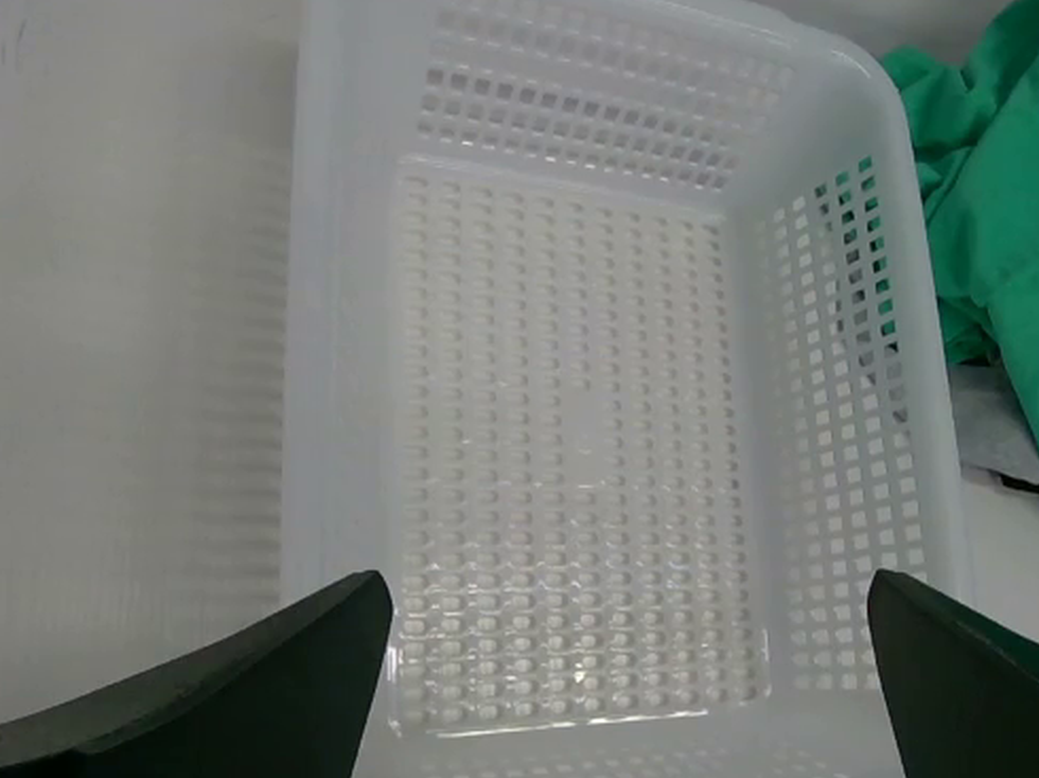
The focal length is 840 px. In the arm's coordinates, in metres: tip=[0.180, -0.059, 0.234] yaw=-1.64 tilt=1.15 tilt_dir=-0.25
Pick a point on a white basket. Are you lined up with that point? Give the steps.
White basket: at (588, 456)
Spot straight below the gripper: (435, 642)
Offset right in the picture ≈ 0.068 m
Offset up in the picture ≈ 0.089 m
Picture right, in the arm's axes = (cos(yaw), sin(yaw)) = (cos(-1.64), sin(-1.64)) = (-0.069, -0.998)
Picture up, in the arm's axes = (-sin(yaw), cos(yaw)) = (0.998, -0.069)
Move = offset right · picture right + offset up · picture up = 0.068 · (-0.069, -0.998) + 0.089 · (0.998, -0.069) = (0.084, -0.074) m
New position = tip + move = (0.180, -0.059) + (0.084, -0.074) = (0.264, -0.133) m
Length of the move = √(0.084² + (-0.074)²) = 0.112 m
Lined up (within 0.02 m)? 0.112 ≥ 0.02, so no
